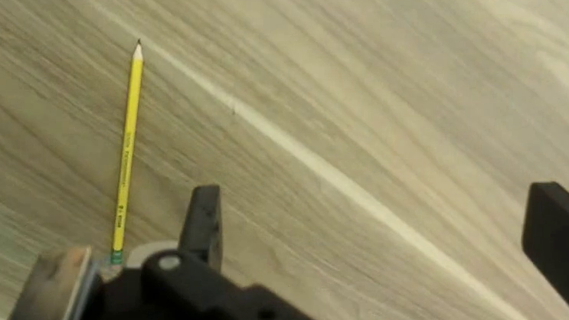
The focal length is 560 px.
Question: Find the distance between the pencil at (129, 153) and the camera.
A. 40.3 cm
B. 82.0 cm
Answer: A. 40.3 cm

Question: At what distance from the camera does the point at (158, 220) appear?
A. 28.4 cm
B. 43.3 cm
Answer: B. 43.3 cm

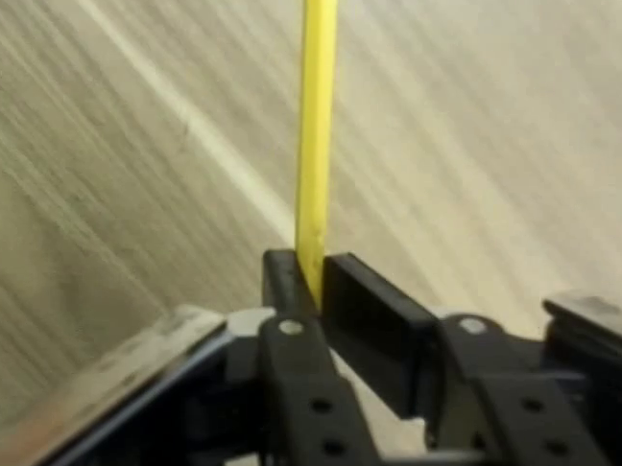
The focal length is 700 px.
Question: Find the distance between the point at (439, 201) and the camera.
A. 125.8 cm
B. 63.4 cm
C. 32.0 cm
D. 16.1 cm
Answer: C. 32.0 cm

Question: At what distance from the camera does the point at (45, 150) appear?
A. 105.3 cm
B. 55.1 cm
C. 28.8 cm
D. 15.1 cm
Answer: C. 28.8 cm

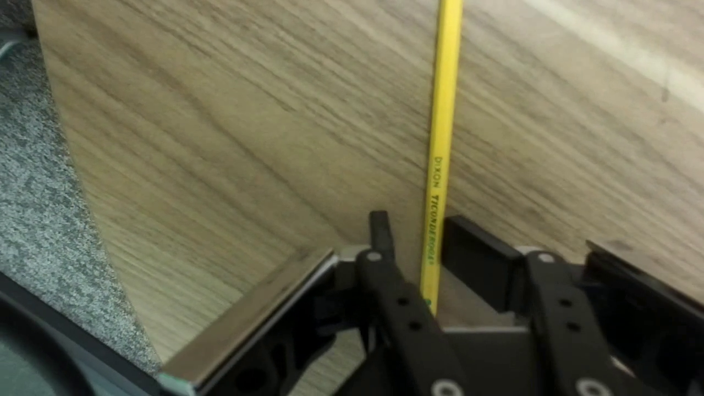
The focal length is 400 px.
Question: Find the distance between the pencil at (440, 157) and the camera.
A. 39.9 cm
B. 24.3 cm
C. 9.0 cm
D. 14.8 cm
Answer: D. 14.8 cm

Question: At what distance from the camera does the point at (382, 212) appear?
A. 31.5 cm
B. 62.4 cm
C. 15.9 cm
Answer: C. 15.9 cm

